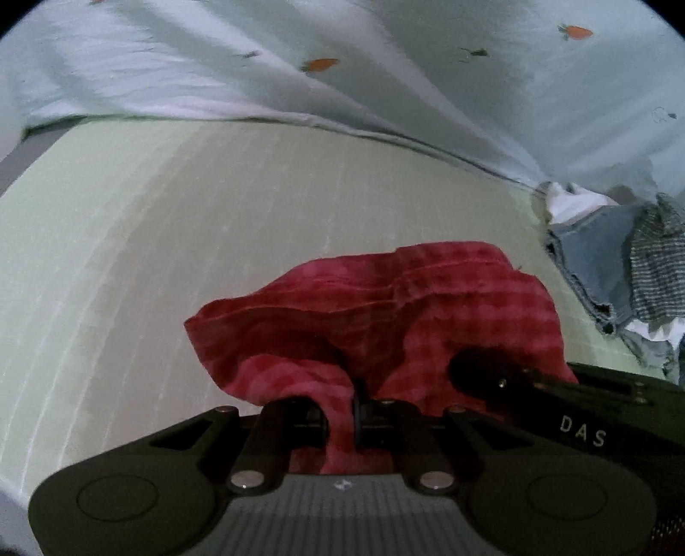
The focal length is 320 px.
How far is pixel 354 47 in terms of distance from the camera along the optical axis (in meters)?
0.37

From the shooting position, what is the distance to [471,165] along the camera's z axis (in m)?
0.53

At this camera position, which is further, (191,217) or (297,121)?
(297,121)

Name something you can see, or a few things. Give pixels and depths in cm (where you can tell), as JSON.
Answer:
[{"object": "red checked cloth", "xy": [385, 308]}, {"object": "pale green gridded mat", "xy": [214, 240], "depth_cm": 33.2}]

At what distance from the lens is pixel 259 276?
0.32 metres

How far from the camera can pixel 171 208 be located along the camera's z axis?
1.123ft

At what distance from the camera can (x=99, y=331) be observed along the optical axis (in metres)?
0.25

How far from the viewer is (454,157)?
1.730 feet

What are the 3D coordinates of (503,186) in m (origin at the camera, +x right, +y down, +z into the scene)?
(0.323, -0.239, 0.547)

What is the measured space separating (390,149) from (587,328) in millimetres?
455

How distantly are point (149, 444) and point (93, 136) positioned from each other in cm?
63.4

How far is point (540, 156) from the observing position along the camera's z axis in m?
0.49

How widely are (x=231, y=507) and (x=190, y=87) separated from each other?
1.997 ft

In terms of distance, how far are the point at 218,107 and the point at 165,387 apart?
47.0 centimetres

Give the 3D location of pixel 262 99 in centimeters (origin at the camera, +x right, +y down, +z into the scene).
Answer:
(-13.8, -35.8, 45.4)

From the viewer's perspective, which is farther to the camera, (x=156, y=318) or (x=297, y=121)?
(x=297, y=121)

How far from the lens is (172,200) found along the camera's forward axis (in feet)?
1.15

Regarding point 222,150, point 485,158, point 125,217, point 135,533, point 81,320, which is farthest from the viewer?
point 485,158
